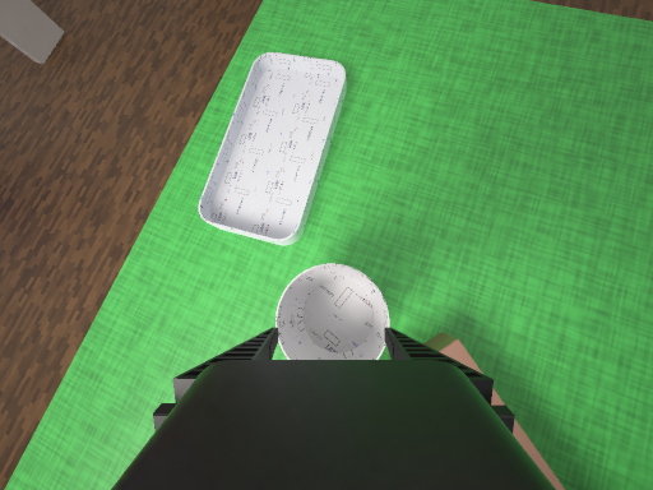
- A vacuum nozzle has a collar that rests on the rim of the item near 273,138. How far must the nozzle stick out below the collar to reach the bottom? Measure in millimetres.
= 20
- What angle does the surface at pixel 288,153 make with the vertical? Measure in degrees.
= 90
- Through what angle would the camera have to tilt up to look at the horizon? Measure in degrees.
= 77
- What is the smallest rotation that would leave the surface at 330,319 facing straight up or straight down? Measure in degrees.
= 0
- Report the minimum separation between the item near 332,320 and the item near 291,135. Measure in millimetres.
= 49
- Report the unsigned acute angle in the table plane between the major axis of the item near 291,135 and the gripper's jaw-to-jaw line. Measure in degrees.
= 74
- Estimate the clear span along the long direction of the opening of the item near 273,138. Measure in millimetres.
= 215
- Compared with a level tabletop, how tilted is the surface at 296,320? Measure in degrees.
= 83
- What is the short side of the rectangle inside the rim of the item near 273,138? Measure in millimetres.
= 110
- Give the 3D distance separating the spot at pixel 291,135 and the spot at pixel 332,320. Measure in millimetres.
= 216
